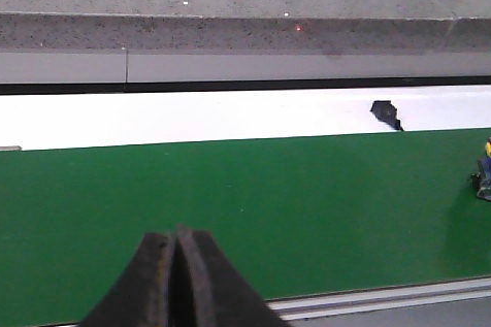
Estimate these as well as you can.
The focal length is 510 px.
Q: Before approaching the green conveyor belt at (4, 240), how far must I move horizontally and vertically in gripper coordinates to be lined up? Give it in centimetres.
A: left: 10.2 / down: 9.4
